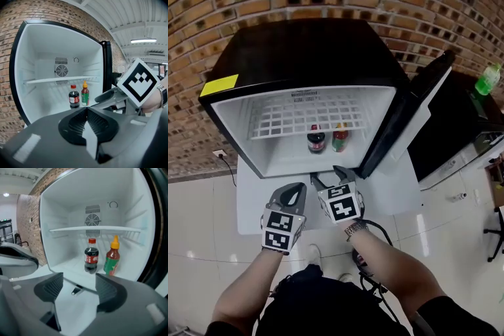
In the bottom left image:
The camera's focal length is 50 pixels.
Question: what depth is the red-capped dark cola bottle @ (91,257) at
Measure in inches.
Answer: The red-capped dark cola bottle @ (91,257) sits about 7.9 in away.

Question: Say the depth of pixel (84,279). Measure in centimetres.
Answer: About 22.1 cm from the camera.

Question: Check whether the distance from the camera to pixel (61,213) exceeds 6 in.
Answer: yes

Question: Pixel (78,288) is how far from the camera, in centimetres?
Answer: The depth is 21.2 cm.

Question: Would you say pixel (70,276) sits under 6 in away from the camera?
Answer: no

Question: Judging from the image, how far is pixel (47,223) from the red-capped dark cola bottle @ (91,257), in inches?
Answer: Best guess: 10.4 in.

